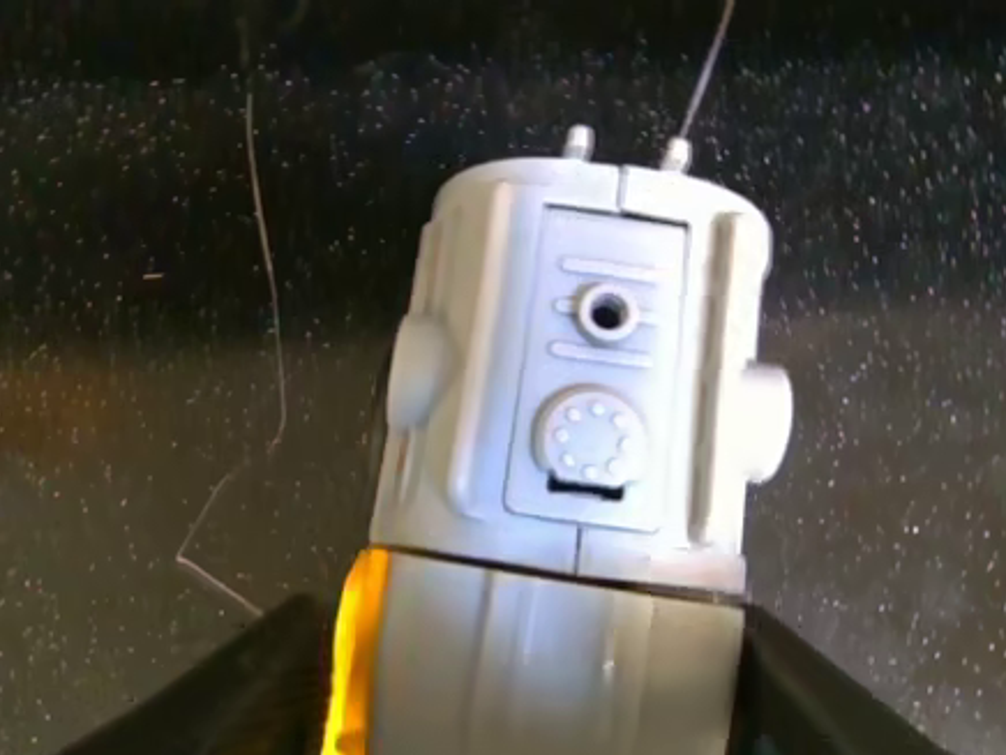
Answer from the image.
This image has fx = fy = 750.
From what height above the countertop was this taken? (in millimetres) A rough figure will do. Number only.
153

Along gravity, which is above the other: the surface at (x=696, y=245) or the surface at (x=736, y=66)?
surface at (x=696, y=245)

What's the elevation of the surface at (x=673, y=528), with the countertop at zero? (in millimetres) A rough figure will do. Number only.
69

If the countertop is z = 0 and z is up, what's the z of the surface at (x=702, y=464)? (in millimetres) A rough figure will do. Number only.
70

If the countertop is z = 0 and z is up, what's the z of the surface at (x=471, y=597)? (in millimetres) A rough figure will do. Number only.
67

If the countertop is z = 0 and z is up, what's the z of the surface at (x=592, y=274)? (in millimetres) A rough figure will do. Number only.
70

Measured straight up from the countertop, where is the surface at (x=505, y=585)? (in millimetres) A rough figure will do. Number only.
68

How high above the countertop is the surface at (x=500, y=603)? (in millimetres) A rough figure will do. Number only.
67

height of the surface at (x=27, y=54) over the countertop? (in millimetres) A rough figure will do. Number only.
0

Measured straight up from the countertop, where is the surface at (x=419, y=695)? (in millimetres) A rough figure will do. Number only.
65

